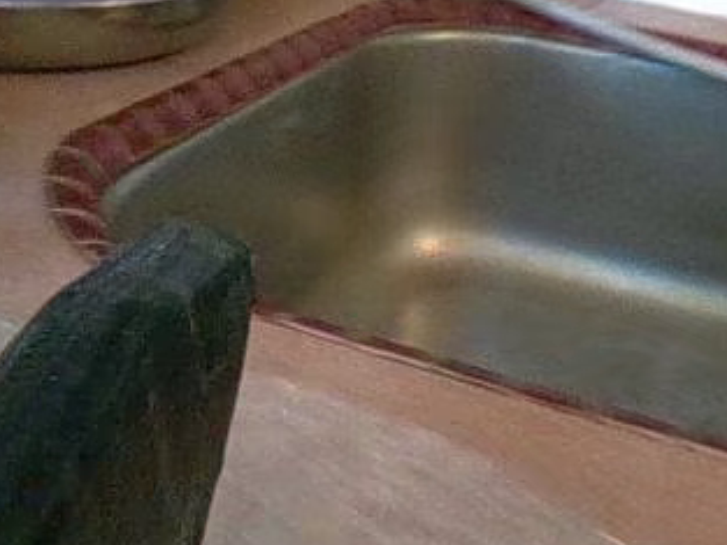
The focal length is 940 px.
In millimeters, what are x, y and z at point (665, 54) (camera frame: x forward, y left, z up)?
(469, -158, 115)

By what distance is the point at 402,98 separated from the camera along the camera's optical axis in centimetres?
49.9

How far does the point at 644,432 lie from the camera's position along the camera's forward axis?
0.20 meters

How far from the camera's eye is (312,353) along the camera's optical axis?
8.43 inches

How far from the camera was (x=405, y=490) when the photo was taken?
0.574 ft

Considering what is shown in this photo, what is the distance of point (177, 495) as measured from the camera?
3.28 inches

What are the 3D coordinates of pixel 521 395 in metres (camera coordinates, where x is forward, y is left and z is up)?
(0.206, -0.035, -0.027)

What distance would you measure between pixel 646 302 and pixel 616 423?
13.34 inches

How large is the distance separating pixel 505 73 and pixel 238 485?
375 millimetres

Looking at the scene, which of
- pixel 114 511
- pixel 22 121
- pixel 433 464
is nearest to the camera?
pixel 114 511

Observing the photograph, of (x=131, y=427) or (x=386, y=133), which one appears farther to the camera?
(x=386, y=133)

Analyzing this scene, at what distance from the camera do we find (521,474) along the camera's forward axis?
0.590 ft

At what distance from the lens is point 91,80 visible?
0.36m

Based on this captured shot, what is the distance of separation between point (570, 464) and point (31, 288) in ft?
0.43

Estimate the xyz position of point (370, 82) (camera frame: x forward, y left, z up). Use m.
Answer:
(0.480, -0.004, 0.099)

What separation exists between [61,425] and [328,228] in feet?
1.36

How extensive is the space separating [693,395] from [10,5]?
355 millimetres

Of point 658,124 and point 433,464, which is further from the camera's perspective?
point 658,124

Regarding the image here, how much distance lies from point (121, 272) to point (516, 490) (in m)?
0.11

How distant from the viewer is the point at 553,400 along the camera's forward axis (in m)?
0.20

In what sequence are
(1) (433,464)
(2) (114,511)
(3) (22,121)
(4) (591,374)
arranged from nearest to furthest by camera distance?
(2) (114,511) < (1) (433,464) < (3) (22,121) < (4) (591,374)

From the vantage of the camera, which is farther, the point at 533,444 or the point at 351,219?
the point at 351,219

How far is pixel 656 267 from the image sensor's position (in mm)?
519
